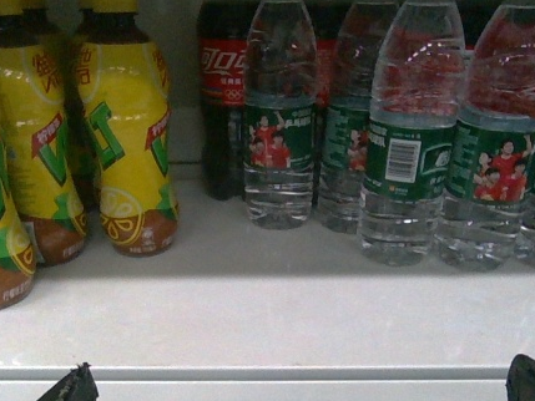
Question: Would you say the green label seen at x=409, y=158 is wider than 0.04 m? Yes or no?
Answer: Yes.

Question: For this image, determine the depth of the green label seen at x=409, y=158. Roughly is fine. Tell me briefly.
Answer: In this image, the depth of the green label seen at x=409, y=158 is roughly 0.37 m.

